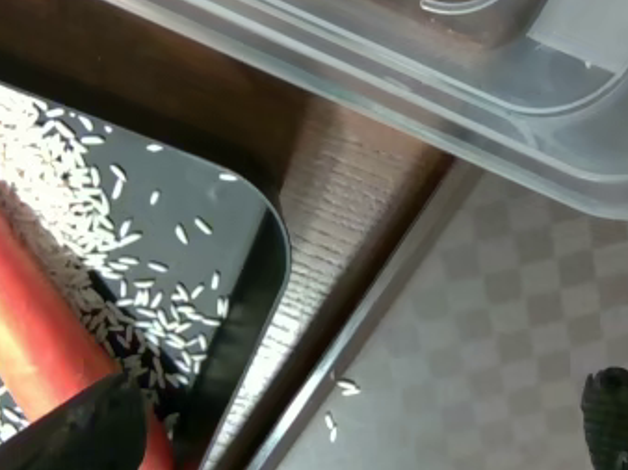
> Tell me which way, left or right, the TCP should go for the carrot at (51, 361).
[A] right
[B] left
B
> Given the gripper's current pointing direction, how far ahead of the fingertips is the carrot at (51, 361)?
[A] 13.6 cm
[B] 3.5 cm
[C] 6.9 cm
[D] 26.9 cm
C
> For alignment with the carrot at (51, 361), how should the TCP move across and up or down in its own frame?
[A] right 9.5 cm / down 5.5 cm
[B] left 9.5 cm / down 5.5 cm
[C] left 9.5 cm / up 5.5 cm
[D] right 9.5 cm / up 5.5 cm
B
